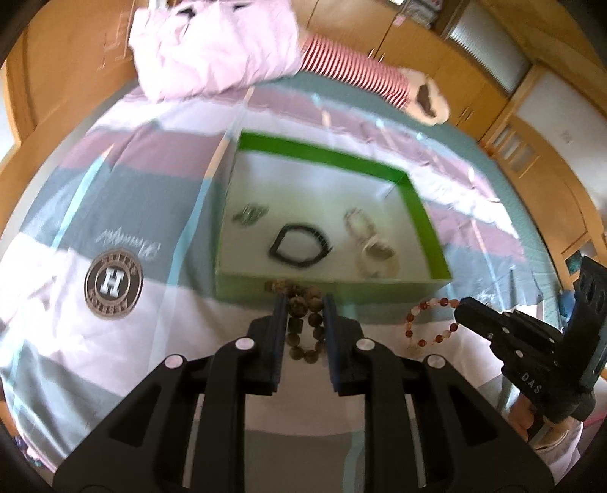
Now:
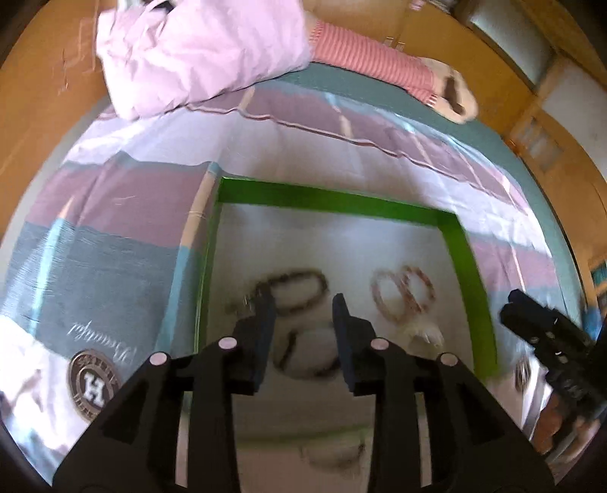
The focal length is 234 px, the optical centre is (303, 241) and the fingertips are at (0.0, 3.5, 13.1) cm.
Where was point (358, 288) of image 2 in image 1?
[333, 216]
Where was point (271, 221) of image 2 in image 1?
[272, 167]
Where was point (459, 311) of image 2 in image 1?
[415, 245]
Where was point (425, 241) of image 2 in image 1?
[386, 195]
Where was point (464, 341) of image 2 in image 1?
[418, 264]
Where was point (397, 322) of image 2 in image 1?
[362, 241]
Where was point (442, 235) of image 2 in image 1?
[398, 191]
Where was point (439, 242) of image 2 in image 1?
[396, 196]
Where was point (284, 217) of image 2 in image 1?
[282, 164]
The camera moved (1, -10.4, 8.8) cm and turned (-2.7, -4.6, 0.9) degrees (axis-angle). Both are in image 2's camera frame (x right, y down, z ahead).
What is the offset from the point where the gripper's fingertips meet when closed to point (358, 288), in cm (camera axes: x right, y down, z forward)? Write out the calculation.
In image 1: (333, 216)
Lens distortion: small
Corrected for the turn = (333, 216) rotated by (2.7, 4.6, -0.9) degrees = (352, 204)
Shift in y = 204 − 288 = -84 px
Pixels from centre = 204 − 241 = -37 px
Depth = (focal length × move down − pixels from centre × move ahead) / shift = (234 × (-10.4) − (-37) × 8.8) / (-84) = (-2433.6 − (-325.6)) / (-84) = -2108 / (-84) = 25.1 cm
Right of the camera ≈ 6.1 cm
Down from the camera ≈ 5.2 cm
Offset = (right, down, depth) − fingertips = (6.1, 5.2, 25.1) − (0.0, 3.5, 13.1) = (6.1, 1.7, 12.0) cm
Between the fingers? no
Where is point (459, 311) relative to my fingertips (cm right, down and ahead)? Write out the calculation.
In image 1: (415, 245)
Lens distortion: too large to triangulate
Depth by eye ≈ 22.7 cm
Right of the camera ≈ 19.0 cm
Down from the camera ≈ 8.5 cm
Offset = (right, down, depth) − fingertips = (19.0, 8.5, 22.7) − (0.0, 3.5, 13.1) = (19.0, 5.0, 9.6) cm
Between the fingers? no
